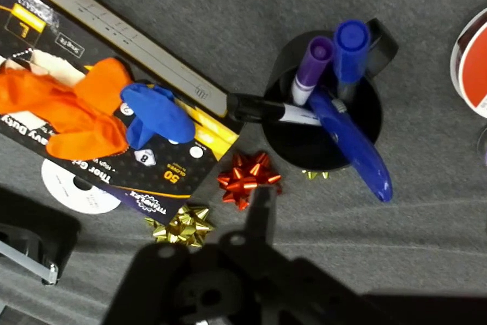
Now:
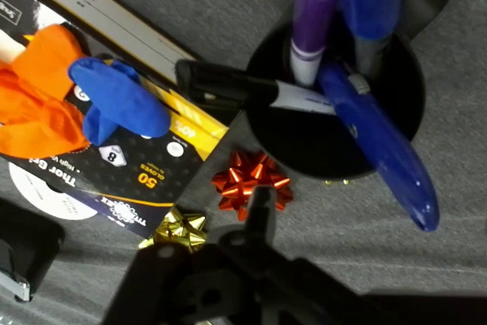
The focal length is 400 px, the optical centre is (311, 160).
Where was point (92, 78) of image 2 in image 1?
[139, 99]
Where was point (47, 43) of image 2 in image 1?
[104, 72]
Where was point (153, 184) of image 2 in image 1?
[176, 180]
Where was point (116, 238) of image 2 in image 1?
[128, 230]
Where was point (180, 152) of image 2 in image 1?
[199, 154]
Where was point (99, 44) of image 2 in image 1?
[143, 73]
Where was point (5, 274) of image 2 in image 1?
[36, 261]
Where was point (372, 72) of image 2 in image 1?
[348, 98]
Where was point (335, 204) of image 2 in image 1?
[316, 196]
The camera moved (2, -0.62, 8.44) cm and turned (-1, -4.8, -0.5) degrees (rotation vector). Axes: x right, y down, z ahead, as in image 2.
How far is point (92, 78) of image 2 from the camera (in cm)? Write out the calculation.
Match in image 1: (139, 99)
Lens distortion: small
Corrected for the turn = (139, 99) rotated by (1, 4.8, 0.5) degrees = (178, 93)
Parallax in x = 178 - 92 = 86 px
Pixels from centre = 178 - 311 = -133 px
Depth = (focal length * move right - pixels from centre * move ahead) / parallax = (400 * 2 - (-133) * 8.44) / 86 = (800 - (-1122.52)) / 86 = 1922.52 / 86 = 22.4 cm
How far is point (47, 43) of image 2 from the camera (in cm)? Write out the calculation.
Match in image 1: (104, 72)
Lens distortion: small
Corrected for the turn = (104, 72) rotated by (1, 4.8, 0.5) degrees = (145, 67)
Parallax in x = 145 - 47 = 98 px
Pixels from centre = 145 - 311 = -166 px
Depth = (focal length * move right - pixels from centre * move ahead) / parallax = (400 * 2 - (-166) * 8.44) / 98 = (800 - (-1401.04)) / 98 = 2201.04 / 98 = 22.5 cm
